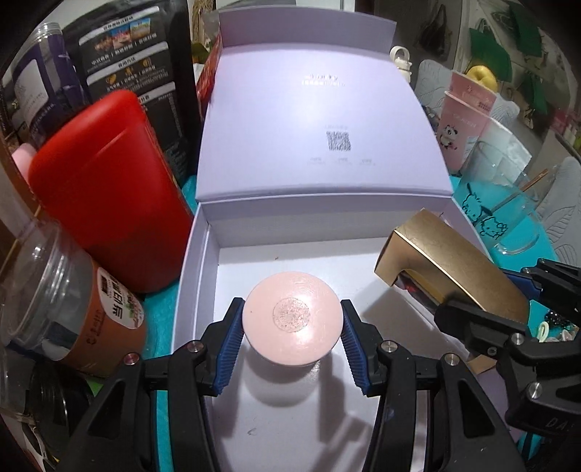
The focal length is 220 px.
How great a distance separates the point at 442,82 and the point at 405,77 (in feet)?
0.44

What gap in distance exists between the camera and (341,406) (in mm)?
116

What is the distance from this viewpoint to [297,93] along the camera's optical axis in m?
0.17

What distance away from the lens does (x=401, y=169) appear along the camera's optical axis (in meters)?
0.16

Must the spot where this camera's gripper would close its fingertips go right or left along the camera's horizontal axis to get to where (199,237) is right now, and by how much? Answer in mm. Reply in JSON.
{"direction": "left", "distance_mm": 62}

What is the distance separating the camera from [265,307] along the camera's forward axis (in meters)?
0.10

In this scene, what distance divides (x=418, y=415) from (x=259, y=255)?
0.602 feet

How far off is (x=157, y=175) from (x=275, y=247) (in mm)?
111

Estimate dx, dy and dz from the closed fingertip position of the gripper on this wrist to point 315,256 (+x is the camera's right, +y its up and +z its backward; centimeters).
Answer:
(2.2, 2.5, -5.5)

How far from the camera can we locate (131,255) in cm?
12.8

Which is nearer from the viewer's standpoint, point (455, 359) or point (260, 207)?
point (455, 359)

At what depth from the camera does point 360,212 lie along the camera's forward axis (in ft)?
0.56

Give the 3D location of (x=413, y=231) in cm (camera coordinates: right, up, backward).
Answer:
(6.7, 0.8, -10.8)

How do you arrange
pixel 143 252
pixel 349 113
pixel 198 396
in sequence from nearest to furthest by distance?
1. pixel 198 396
2. pixel 143 252
3. pixel 349 113

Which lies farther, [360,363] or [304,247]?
[304,247]

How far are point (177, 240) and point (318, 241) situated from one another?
118 millimetres

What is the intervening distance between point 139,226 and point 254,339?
0.10 m

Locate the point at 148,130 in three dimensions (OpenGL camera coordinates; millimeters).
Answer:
(-93, 76, -113)

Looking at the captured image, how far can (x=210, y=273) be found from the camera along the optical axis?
15.9 cm

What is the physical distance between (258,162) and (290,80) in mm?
102

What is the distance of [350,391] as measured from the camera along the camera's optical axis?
0.400 feet

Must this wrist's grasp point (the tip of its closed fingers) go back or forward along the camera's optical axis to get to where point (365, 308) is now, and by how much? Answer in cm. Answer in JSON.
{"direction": "forward", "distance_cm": 2.7}

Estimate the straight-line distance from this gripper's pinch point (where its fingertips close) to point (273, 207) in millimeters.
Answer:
70

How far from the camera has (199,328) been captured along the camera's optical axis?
123 millimetres

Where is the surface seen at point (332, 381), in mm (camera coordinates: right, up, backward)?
(29, -90, -127)

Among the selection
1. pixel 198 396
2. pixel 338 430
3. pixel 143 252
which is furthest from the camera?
pixel 143 252

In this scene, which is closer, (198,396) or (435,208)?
(198,396)
